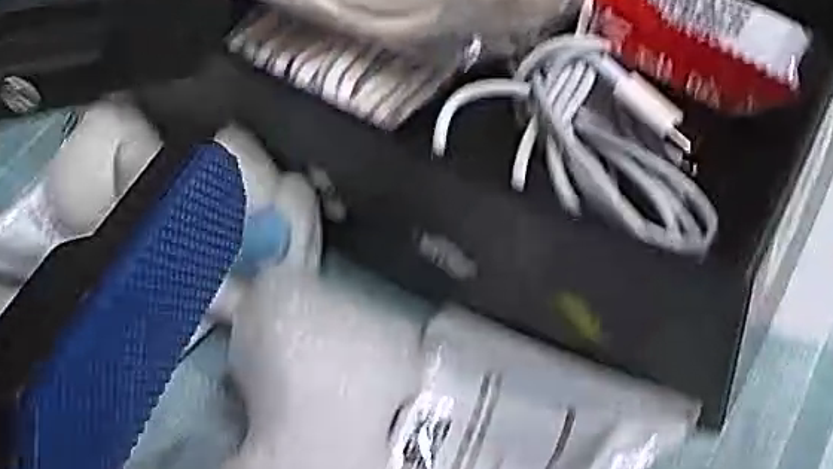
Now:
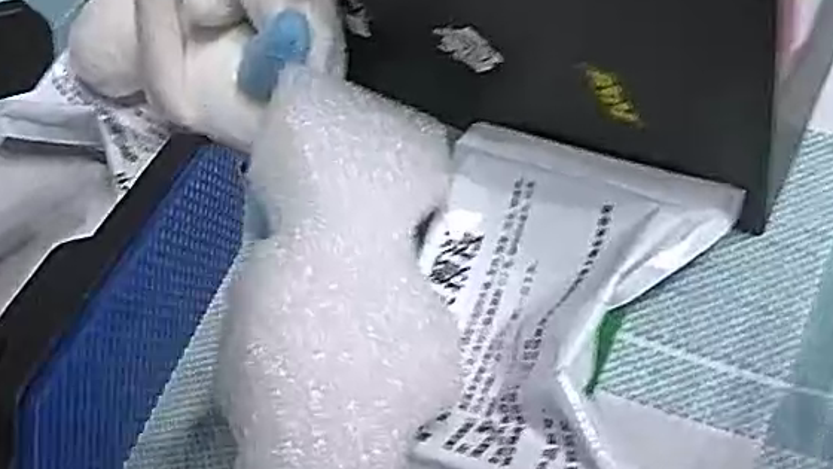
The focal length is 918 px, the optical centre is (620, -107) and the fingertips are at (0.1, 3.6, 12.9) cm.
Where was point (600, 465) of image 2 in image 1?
out of view
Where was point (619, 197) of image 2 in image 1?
[583, 400]
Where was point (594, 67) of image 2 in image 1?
[565, 293]
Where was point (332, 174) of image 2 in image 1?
[311, 376]
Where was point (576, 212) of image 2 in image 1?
[542, 411]
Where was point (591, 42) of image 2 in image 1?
[562, 274]
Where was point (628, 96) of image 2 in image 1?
[596, 319]
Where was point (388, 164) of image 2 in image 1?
[363, 360]
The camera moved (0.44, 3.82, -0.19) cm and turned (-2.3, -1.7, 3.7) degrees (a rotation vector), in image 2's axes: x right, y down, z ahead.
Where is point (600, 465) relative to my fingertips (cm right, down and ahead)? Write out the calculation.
Same point in image 1: out of view, so can't triangulate
Estimated depth ≈ 13.2 cm
Right of the camera ≈ -0.3 cm
Down from the camera ≈ 9.6 cm
From the fingertips = (right, down, depth) - fingertips = (-0.3, 9.6, 13.2) - (0.1, 3.6, 12.9) = (-0.4, 6.0, 0.3) cm
If I closed now, would that point be between the fingertips? no
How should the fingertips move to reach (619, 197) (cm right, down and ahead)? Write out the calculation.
Same point in image 1: (583, 400)
Lens distortion: too large to triangulate
Estimated depth ≈ 17.6 cm
Right of the camera ≈ 0.0 cm
Down from the camera ≈ 6.1 cm
From the fingertips = (right, down, depth) - fingertips = (0.0, 6.1, 17.6) - (0.1, 3.6, 12.9) = (-0.1, 2.5, 4.7) cm
If I closed now, would that point be between the fingertips? no
